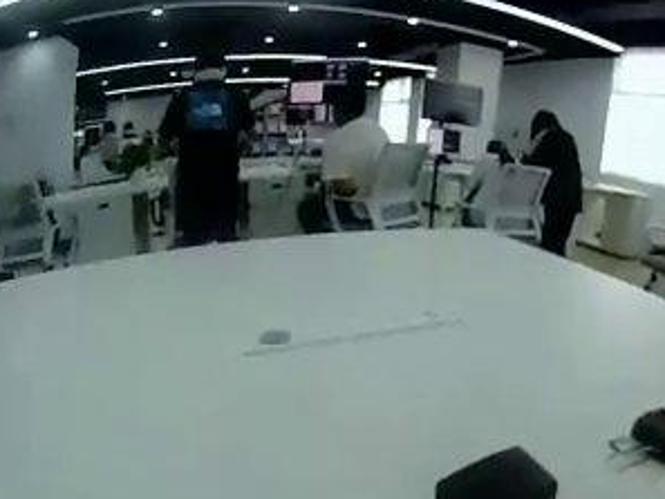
Which lies at a shorter distance from the camera: the point at x=616, y=23 or the point at x=482, y=399? point at x=482, y=399
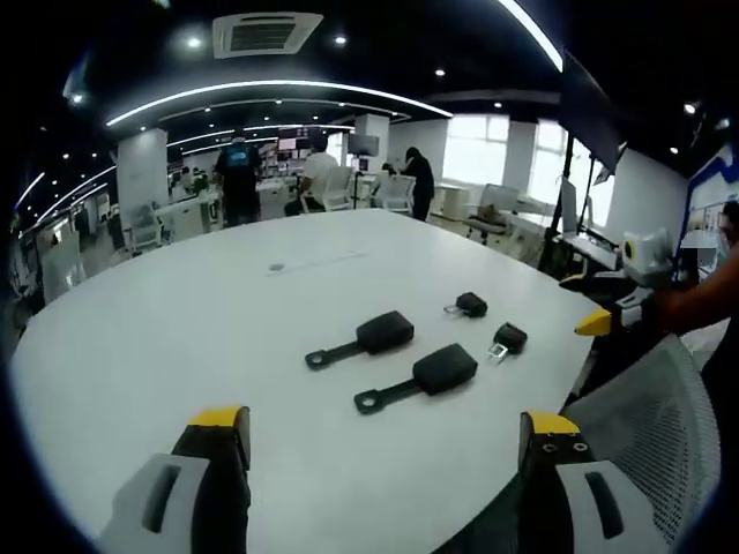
Which lies at a shorter distance from the camera: the point at x=567, y=345 or the point at x=281, y=142? point at x=567, y=345
